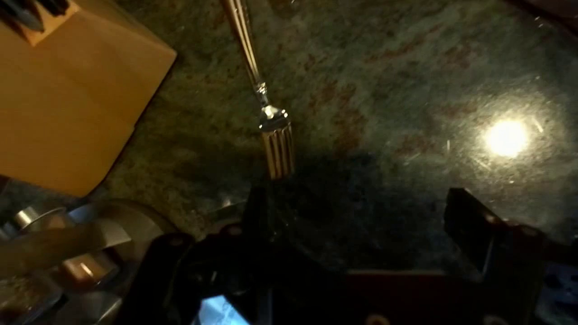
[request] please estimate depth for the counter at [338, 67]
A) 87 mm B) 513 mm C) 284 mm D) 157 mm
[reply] C
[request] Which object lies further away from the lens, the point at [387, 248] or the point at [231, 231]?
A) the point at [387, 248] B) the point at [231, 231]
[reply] A
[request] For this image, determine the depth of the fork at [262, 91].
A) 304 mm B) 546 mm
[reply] A
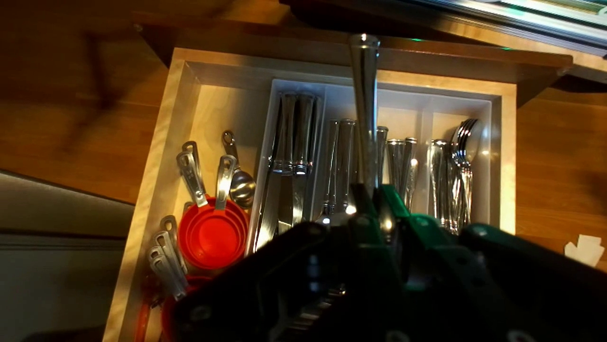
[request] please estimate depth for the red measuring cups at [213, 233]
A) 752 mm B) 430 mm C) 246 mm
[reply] B
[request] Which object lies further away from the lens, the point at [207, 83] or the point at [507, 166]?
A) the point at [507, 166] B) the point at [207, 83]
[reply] B
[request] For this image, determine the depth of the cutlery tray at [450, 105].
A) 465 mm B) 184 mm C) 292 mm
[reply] A
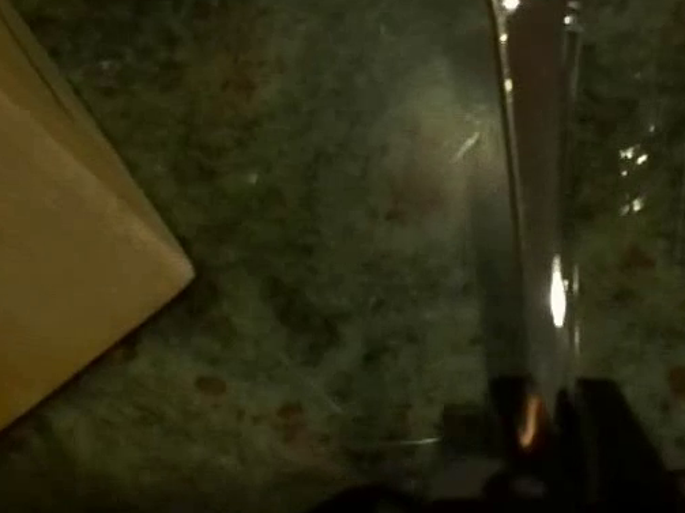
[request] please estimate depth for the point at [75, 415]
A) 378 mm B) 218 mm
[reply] B
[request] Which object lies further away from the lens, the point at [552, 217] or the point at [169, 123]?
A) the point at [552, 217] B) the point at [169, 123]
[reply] B
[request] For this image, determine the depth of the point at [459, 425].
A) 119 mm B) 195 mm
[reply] B
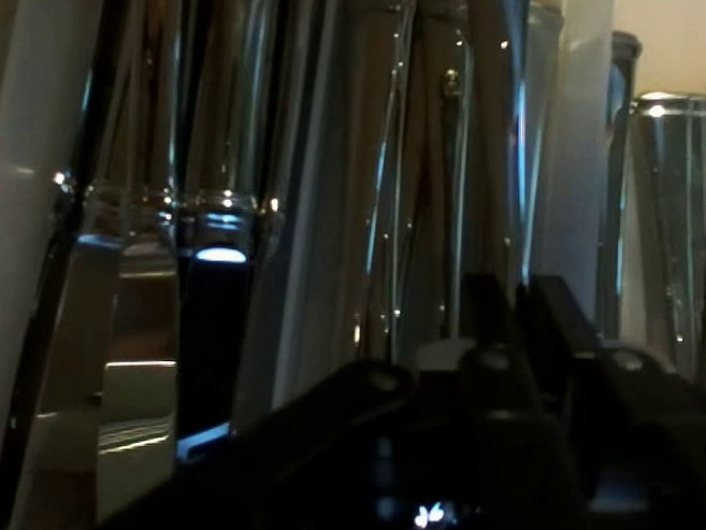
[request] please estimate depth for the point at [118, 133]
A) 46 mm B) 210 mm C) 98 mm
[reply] B
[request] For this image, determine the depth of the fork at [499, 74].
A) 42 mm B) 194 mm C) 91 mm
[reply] B
